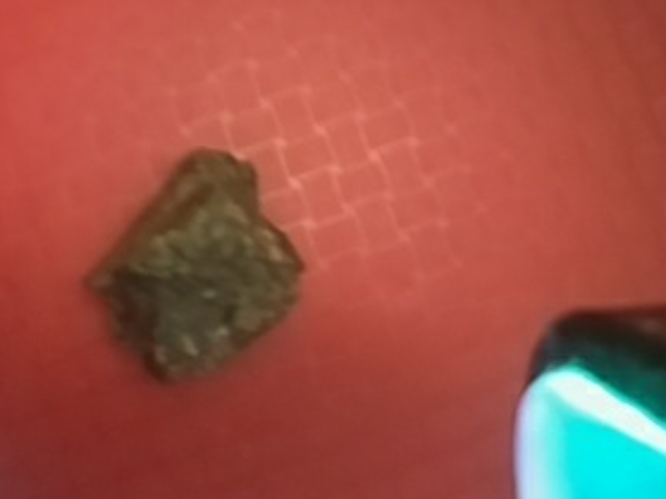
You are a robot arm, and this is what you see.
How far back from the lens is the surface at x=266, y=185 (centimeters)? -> 15
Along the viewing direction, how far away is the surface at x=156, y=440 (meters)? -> 0.15
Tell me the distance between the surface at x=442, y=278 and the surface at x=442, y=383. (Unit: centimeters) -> 2
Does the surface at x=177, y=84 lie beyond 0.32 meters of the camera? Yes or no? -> no
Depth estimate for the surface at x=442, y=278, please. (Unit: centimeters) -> 16
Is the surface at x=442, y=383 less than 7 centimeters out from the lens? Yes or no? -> no
